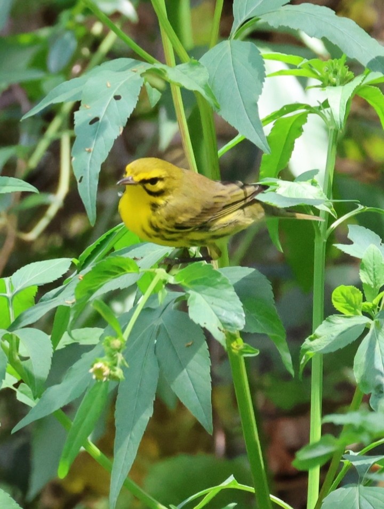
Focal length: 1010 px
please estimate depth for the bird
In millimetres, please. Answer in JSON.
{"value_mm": 654}
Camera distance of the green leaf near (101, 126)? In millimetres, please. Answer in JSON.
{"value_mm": 485}
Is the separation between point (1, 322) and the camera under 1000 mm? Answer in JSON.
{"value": true}
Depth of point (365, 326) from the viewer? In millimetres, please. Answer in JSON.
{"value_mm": 495}
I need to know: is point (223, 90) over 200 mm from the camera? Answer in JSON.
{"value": true}
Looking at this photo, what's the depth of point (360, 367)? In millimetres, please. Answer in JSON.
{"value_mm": 482}
